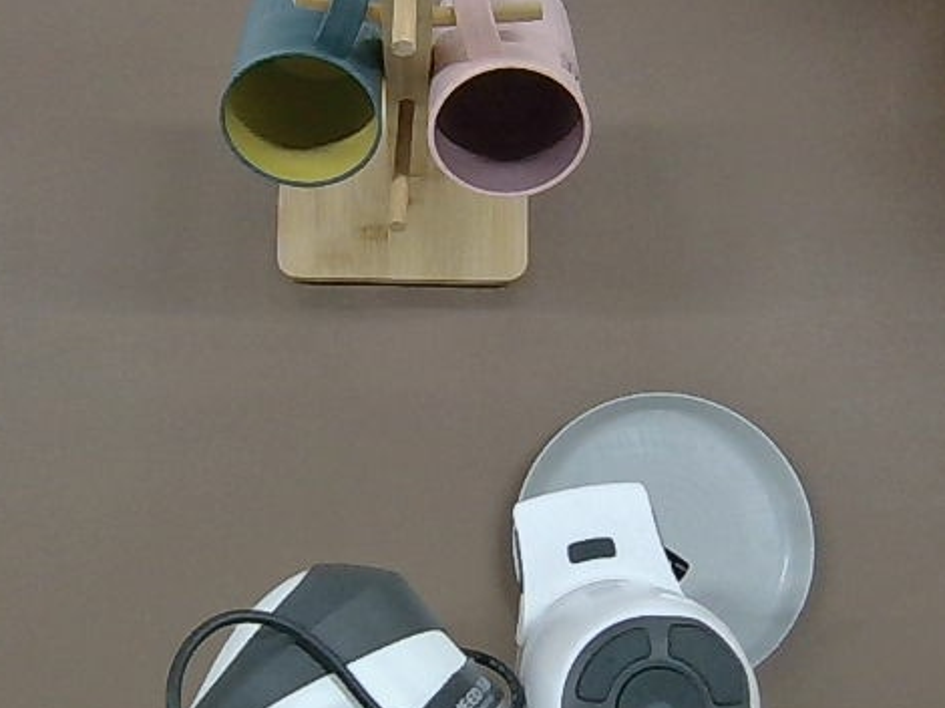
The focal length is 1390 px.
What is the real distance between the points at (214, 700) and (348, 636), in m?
0.055
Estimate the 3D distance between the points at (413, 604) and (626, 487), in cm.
14.2
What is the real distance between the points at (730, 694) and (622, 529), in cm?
15.7
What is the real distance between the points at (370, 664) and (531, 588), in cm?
13.1
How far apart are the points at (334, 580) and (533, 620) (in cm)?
12.2
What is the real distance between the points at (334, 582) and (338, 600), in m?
0.012
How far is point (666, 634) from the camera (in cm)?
49.6
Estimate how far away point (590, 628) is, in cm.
50.5
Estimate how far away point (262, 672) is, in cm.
51.3
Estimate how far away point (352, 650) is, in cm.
52.5
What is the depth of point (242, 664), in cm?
51.8
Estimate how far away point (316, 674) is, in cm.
51.9
